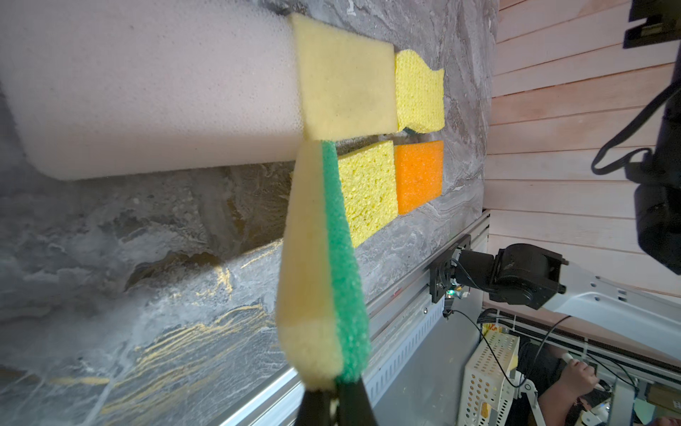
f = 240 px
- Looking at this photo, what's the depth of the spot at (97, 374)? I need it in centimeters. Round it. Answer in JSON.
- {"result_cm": 11}
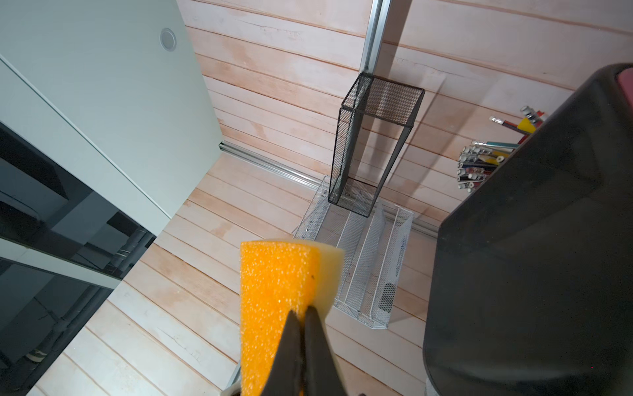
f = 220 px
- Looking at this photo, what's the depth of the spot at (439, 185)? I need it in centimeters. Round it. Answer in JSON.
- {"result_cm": 64}
